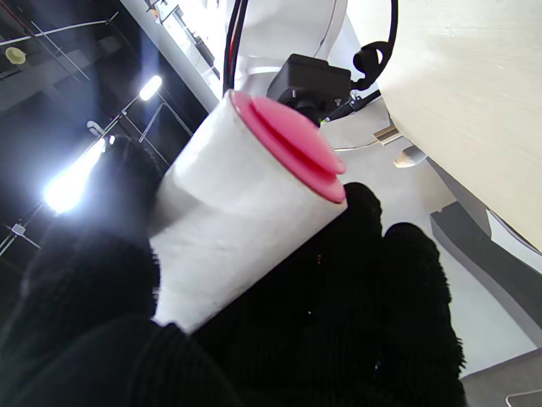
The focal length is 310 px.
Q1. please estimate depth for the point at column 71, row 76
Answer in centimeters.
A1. 370.9 centimeters

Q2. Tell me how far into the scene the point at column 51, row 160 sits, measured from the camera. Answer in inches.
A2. 117.2 inches

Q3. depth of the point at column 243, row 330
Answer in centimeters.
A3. 9.9 centimeters

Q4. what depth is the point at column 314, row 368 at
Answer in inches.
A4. 3.3 inches

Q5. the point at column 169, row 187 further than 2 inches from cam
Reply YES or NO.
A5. YES

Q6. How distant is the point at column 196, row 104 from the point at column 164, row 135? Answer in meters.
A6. 1.231 meters

